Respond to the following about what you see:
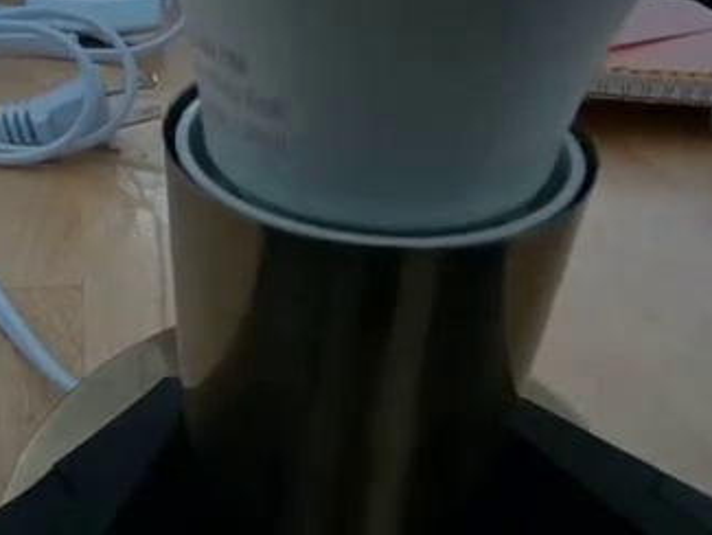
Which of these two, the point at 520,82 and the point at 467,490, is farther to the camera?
the point at 467,490

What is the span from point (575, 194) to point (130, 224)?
0.634 ft

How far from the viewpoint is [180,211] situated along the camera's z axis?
0.216 ft

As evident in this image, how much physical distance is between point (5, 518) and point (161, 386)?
0.037 m

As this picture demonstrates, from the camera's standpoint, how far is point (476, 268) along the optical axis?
6.3 cm

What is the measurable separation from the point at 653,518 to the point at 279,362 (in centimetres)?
3.7

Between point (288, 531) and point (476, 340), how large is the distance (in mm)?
30

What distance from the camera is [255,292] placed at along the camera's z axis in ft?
0.209

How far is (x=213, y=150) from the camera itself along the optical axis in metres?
0.066

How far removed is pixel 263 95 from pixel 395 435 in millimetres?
35

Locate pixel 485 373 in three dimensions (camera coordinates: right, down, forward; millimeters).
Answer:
(12, 10, 71)

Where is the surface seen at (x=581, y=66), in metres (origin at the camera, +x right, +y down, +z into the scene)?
(0.018, -0.016, 0.061)

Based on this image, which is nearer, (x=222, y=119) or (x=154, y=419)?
(x=222, y=119)

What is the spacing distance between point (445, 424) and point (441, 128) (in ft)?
0.100

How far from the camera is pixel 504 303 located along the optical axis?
67mm

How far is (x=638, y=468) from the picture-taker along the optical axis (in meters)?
0.079

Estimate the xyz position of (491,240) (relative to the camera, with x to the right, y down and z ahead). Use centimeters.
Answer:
(1.1, -0.2, 6.2)

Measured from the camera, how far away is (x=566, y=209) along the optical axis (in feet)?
0.216

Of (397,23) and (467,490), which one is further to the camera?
(467,490)

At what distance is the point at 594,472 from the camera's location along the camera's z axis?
7.7 centimetres

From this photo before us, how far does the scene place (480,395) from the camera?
73 millimetres
